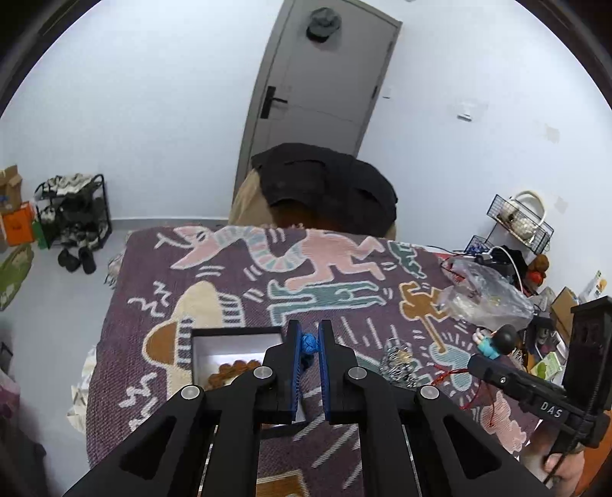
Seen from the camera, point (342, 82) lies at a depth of 127.6cm.
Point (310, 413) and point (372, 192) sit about 63.6cm from each other.
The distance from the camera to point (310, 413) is 23.8cm.
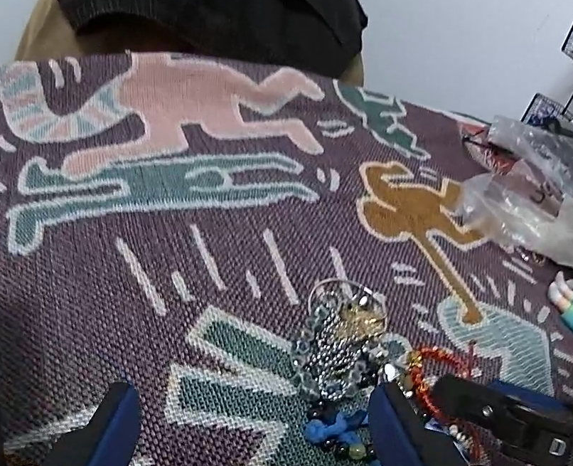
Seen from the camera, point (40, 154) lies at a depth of 28.5cm.
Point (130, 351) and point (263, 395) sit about 6.8cm from each other.
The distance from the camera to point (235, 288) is 24.8cm.
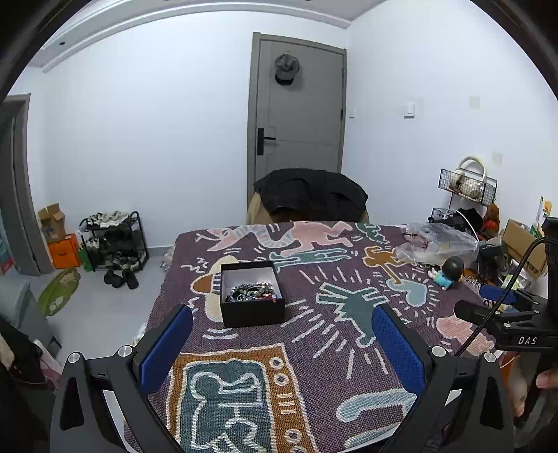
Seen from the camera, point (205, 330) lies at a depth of 32.9cm.
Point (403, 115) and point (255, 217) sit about 115.0cm from each other.
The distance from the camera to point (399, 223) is 126.7cm.
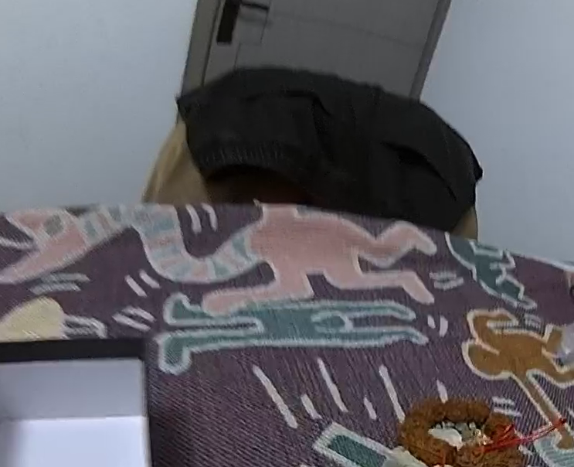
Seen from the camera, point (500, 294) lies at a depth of 51.3cm.
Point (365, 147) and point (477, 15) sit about 114.1cm from each other.
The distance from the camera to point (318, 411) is 29.2cm.
